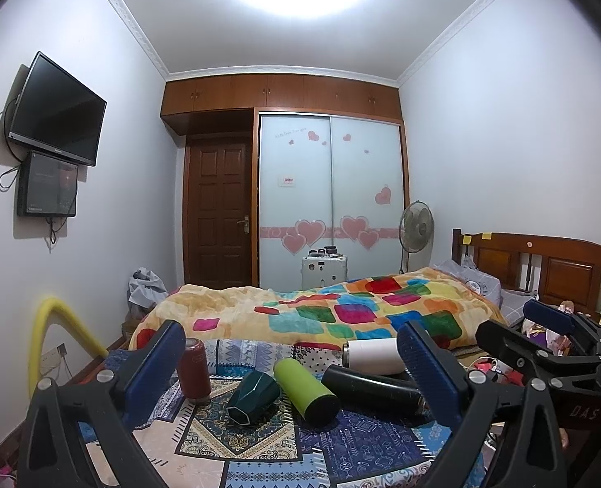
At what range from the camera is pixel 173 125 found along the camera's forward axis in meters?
2.397

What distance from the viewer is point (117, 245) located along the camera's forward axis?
152.2 cm

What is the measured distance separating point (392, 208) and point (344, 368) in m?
2.248

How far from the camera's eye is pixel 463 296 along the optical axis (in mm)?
1060

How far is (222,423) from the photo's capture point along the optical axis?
0.336 metres

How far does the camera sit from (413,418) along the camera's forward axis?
0.329 metres

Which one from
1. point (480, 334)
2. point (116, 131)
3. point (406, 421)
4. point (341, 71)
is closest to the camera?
point (480, 334)

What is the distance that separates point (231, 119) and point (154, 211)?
4.101 ft

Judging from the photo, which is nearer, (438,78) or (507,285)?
(507,285)

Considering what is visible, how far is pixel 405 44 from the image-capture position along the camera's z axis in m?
1.609

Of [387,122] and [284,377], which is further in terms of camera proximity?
[387,122]

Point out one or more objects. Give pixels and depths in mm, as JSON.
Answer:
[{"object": "patterned patchwork cloth", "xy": [275, 463], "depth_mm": 252}]

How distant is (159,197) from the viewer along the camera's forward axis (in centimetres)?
230.5

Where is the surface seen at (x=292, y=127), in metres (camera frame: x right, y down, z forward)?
(-0.076, -1.139, 2.309)

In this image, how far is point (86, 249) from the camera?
3.756 feet

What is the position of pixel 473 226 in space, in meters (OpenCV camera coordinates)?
(1.223, -0.127, 1.493)

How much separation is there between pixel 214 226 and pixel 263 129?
1.248 meters

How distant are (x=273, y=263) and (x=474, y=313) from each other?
1785 millimetres
